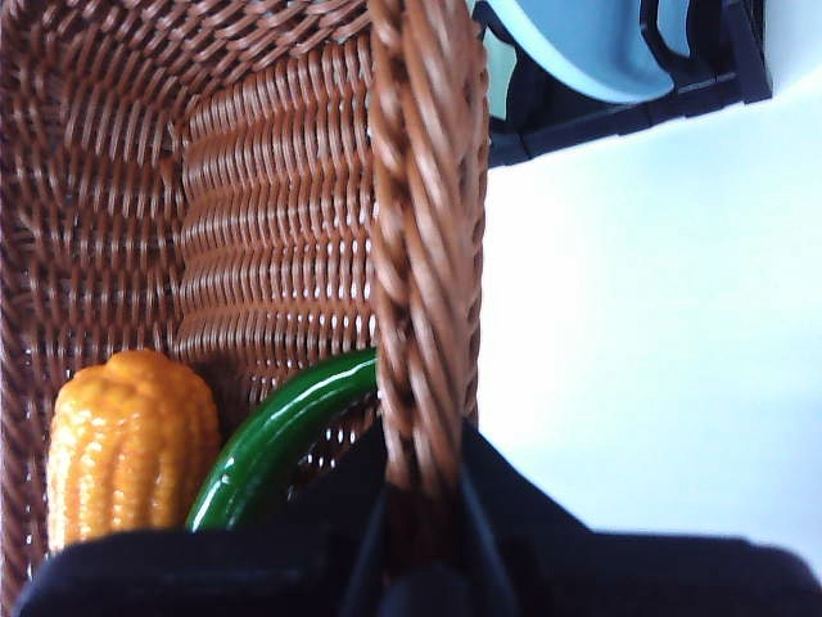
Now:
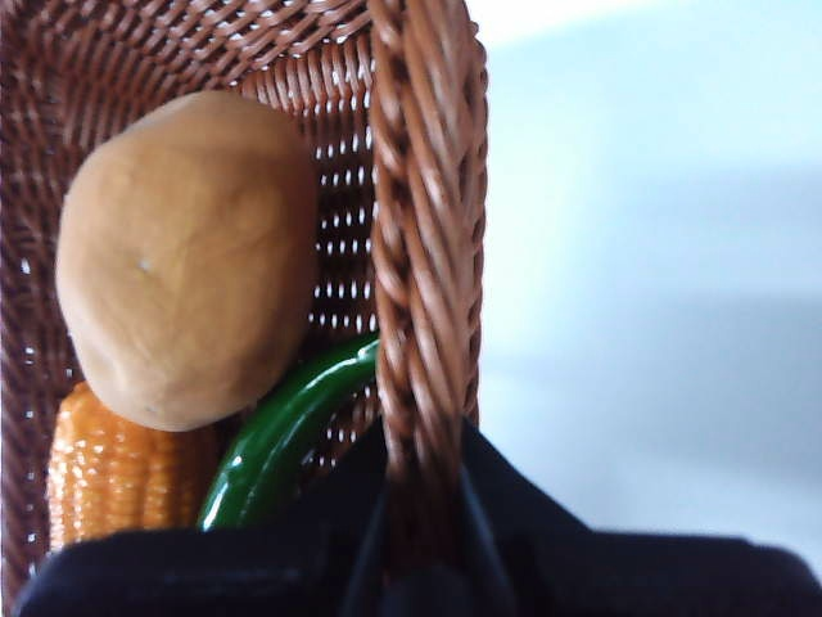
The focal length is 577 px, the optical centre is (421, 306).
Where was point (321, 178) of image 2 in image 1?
hidden
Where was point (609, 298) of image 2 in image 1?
[618, 469]
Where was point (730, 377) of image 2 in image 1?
hidden
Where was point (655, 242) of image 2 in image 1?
[653, 423]
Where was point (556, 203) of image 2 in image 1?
[574, 388]
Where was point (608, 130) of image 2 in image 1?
[612, 330]
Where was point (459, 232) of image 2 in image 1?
moved
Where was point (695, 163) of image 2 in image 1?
[680, 360]
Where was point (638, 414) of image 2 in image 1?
hidden
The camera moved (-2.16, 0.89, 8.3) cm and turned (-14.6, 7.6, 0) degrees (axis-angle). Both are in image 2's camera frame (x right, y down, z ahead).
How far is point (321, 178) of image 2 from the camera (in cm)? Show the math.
In image 1: hidden, so can't triangulate
Depth ≈ 18.8 cm
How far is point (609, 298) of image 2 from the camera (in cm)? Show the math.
In image 1: (618, 469)
Lens distortion: small
Corrected for the turn = (618, 469) rotated by (14.6, -7.6, 0) degrees = (530, 315)
Disparity in x = 530 - 609 = -79 px
Pixels from centre = 530 - 421 = 109 px
Depth = (focal length · move right - pixels from centre · move ahead) / disparity = (577 · (-2.16) - 109 · 8.3) / (-79) = (-1246.32 - 904.7) / (-79) = -2151.02 / (-79) = 27.2 cm
